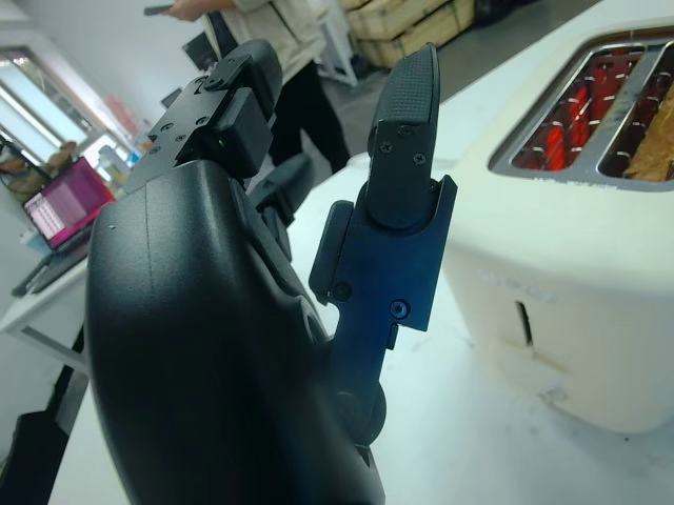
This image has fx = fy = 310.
**Question:** How far is pixel (64,104) from me, looking through this camera (cm)? Return JSON.
**Answer:** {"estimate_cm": 219}

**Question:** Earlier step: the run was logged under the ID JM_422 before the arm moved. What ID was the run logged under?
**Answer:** JM_422

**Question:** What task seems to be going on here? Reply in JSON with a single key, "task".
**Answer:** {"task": "toasting bread"}

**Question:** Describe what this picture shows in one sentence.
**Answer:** A black robotic hand is beside a cream-coloured toaster with glowing red slots on a white table, with a person standing in the background.

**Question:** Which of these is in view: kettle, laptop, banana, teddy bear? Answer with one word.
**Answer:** Laptop

**Question:** How far does the camera sit from pixel (408,455) (cm)? Return JSON.
**Answer:** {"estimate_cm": 21}

**Question:** i need the depth for the toast at (651,156)
Report lengths in cm. Return JSON.
**Answer:** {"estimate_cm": 13}

